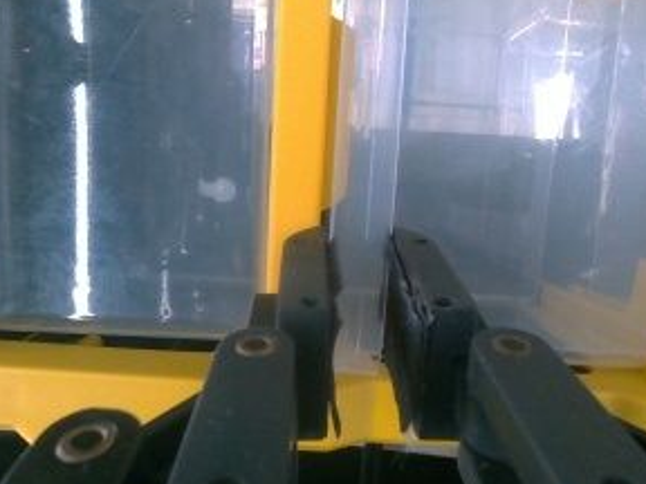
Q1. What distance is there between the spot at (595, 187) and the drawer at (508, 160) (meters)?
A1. 0.018

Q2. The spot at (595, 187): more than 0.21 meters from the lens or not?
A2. No.

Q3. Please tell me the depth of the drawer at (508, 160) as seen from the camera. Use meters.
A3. 0.099

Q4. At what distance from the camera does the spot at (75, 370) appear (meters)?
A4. 0.092

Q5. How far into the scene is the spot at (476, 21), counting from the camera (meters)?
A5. 0.096

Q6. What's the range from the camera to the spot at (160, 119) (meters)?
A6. 0.097

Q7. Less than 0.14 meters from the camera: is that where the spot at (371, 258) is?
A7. Yes.

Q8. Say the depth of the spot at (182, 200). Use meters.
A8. 0.098

